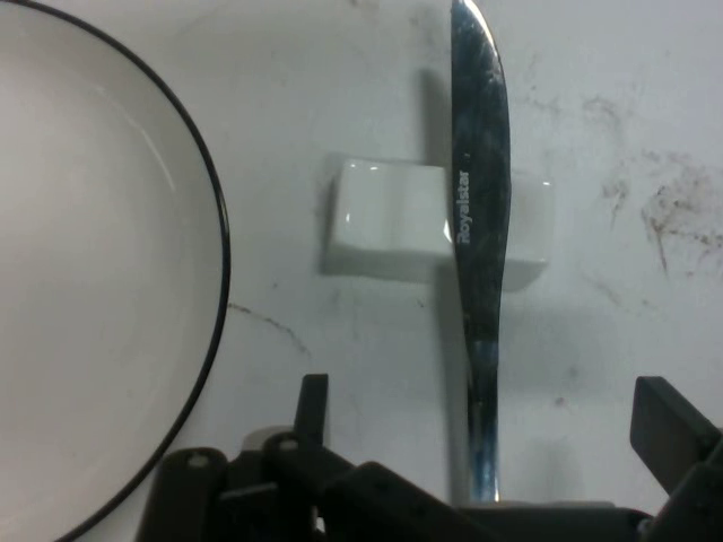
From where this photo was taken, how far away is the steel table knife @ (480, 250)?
21 centimetres.
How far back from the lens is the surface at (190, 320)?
21 centimetres.
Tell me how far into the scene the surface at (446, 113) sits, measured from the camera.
24 centimetres.
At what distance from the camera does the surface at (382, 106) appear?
24 centimetres.
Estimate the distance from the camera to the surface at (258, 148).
23 centimetres.
